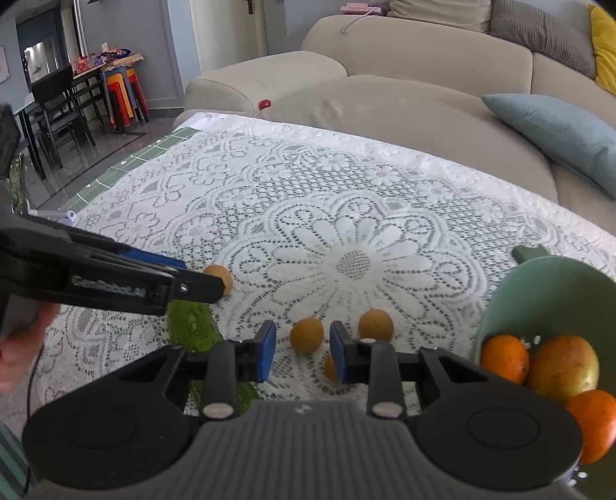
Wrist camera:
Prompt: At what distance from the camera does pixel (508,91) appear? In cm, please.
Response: 71.7

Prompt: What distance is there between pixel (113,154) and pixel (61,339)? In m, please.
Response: 2.236

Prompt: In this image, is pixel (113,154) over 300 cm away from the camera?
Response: no

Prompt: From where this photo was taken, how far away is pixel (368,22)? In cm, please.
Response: 87.7

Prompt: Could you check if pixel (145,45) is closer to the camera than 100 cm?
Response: no

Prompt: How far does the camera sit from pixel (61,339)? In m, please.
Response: 0.214

